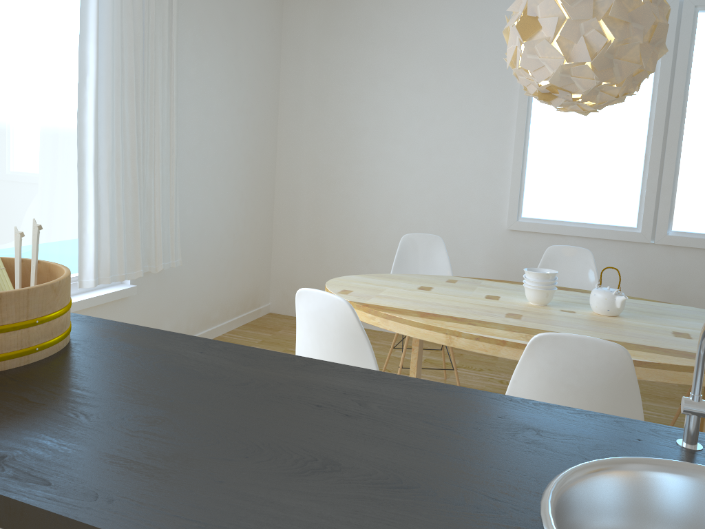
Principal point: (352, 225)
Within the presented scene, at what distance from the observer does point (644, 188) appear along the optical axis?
4.01m

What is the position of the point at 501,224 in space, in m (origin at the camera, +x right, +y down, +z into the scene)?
(1.07, -0.01, 4.38)

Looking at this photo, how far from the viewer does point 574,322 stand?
251cm

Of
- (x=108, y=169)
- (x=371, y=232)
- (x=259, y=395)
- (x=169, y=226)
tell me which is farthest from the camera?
(x=371, y=232)

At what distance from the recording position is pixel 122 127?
3179 millimetres

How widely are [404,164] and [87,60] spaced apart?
2.36 meters

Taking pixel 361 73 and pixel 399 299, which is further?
pixel 361 73

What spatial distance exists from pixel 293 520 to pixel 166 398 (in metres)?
0.38

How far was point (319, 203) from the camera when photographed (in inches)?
192

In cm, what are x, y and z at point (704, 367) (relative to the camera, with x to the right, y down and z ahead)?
(52, 21, 90)

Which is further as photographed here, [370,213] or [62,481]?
[370,213]

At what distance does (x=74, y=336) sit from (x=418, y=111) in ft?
11.8

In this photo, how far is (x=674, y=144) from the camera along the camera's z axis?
12.8ft

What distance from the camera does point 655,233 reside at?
400 centimetres

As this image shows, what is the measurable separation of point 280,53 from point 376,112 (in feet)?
3.09

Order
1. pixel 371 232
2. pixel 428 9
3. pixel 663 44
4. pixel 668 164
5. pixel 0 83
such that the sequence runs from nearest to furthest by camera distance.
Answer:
pixel 663 44
pixel 0 83
pixel 668 164
pixel 428 9
pixel 371 232

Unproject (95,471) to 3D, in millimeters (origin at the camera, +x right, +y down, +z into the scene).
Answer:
(-315, 301, 747)

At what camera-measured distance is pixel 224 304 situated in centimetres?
445

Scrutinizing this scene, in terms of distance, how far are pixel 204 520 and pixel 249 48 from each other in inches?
163

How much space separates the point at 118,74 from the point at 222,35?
1162mm

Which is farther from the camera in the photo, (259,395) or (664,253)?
(664,253)

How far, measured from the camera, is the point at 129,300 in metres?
3.48

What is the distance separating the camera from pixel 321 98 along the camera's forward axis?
189 inches
